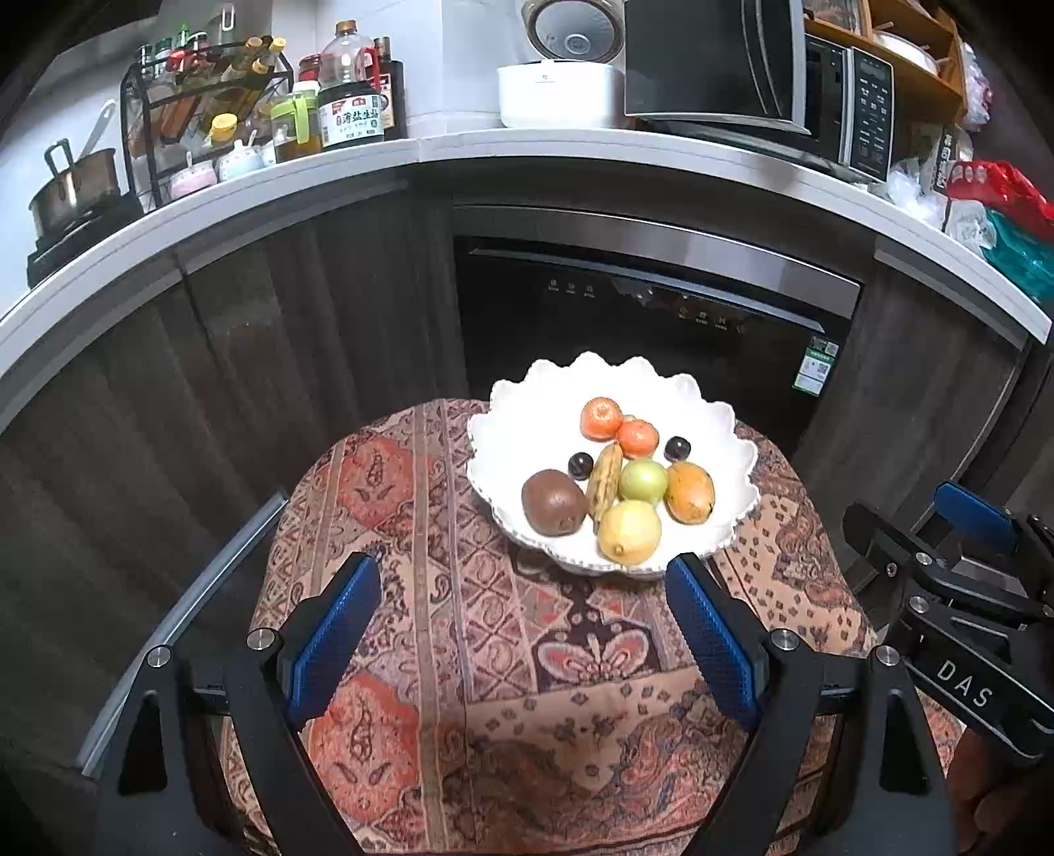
To fit around the kiwi at (554, 504), the fingers should spread 0.054m.
Of the pair the yellow fruit at (631, 527) and the patterned cloth, the one farther out is the yellow fruit.
The distance of the yellow fruit at (631, 527) from the kiwi at (554, 504) is about 0.070m.
The estimated depth of the kiwi at (554, 504) from the camera is 0.345m.
